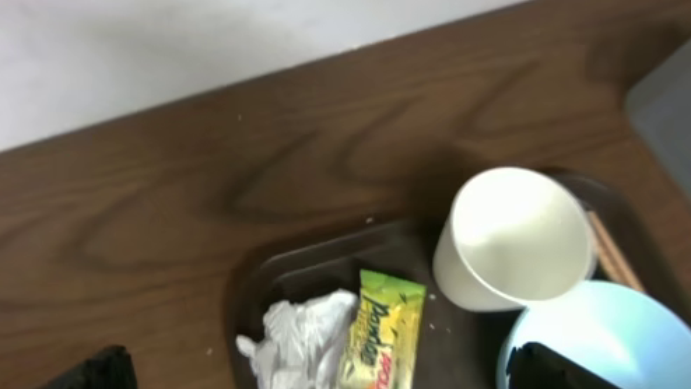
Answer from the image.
Pixel (411, 108) or pixel (388, 350), which one's closer?
pixel (388, 350)

Could you work out the distance between pixel (388, 350) and pixel (242, 63), in centimetres? Round it. Leave out the unit.
25

How far back from the lens is pixel (84, 340), in centimetres? Round it. Leave out the unit.
29

How much distance separates the camera from pixel (242, 63), in centimetres? Round it. Leave out the unit.
37

Identify whichever of pixel (610, 199) and pixel (421, 35) lies farther from the camera.
pixel (421, 35)

